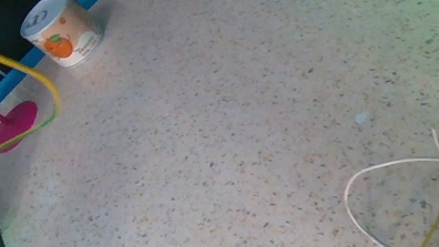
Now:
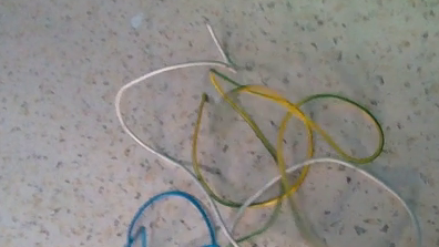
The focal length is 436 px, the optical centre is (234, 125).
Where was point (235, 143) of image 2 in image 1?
out of view
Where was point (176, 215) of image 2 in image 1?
out of view
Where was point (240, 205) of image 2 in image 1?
out of view
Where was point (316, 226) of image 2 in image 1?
out of view
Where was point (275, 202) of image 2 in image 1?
out of view
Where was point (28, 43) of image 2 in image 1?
[253, 113]
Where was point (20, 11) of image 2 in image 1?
[250, 85]
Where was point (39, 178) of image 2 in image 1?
[245, 231]
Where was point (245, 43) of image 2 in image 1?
out of view
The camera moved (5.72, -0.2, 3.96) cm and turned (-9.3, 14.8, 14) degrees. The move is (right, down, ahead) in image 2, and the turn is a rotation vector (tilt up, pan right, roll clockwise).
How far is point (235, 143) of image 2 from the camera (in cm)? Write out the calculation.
In image 1: out of view, so can't triangulate
Depth by eye ~ 20.8 cm
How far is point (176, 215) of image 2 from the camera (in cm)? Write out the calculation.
In image 1: out of view, so can't triangulate
Depth by eye ~ 20.9 cm
